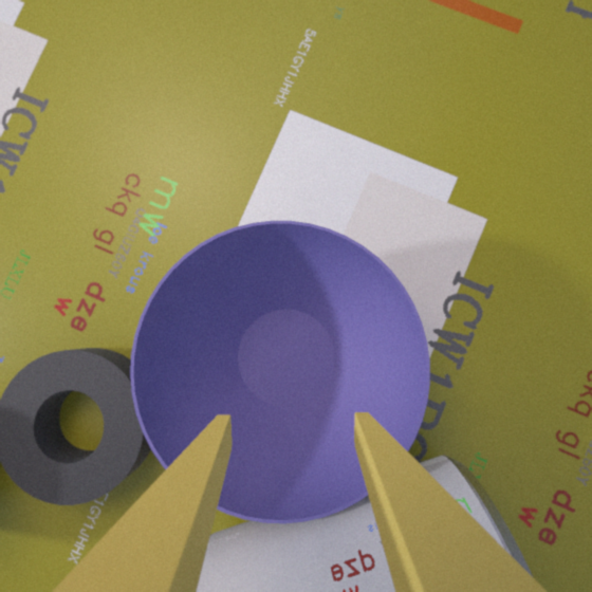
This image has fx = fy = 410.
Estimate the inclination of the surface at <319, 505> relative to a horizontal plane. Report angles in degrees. 80 degrees
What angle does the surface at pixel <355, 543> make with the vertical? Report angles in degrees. 36 degrees
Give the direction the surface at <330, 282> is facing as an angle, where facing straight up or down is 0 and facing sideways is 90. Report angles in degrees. 51 degrees
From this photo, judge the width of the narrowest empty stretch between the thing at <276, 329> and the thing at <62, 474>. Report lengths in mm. 21 mm
